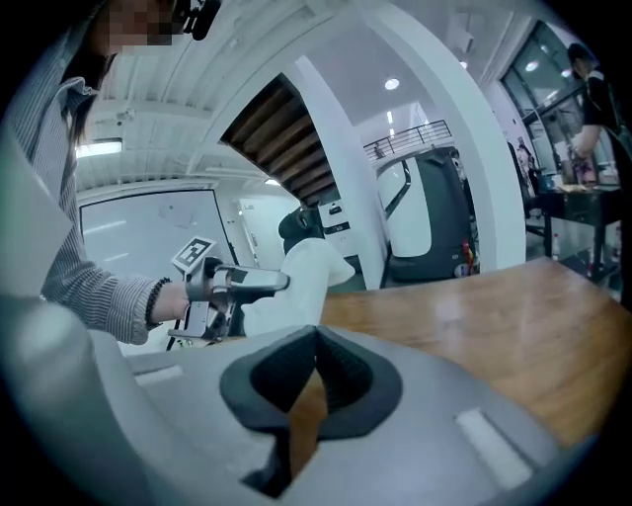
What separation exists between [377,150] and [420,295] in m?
6.97

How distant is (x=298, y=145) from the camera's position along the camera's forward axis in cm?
198.1

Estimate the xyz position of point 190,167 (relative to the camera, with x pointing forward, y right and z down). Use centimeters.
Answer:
(170.8, -196.5, -131.0)

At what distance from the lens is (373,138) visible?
205.88 inches

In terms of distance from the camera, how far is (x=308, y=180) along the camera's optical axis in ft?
8.46

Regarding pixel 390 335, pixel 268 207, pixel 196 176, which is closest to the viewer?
pixel 390 335

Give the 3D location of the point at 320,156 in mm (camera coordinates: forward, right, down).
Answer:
(2124, 53, -1509)

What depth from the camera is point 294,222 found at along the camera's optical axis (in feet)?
2.73

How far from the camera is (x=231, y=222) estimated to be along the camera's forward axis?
2.98 metres

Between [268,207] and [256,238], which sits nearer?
[256,238]

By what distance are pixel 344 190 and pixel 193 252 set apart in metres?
1.06

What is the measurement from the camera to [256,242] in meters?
3.42

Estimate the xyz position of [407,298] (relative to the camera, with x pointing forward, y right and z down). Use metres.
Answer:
(0.349, 0.238, 0.124)

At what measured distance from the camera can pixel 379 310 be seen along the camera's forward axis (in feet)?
1.15

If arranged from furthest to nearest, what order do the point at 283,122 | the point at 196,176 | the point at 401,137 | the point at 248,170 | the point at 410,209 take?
the point at 401,137, the point at 248,170, the point at 196,176, the point at 283,122, the point at 410,209

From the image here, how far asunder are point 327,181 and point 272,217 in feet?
6.54

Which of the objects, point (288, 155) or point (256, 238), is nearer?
point (288, 155)

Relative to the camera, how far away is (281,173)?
98.24 inches

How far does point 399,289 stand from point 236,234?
334.9 centimetres

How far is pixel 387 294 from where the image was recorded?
40.8cm

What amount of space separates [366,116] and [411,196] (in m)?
6.11

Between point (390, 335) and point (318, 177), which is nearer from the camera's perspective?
point (390, 335)

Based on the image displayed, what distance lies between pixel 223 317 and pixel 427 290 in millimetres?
461
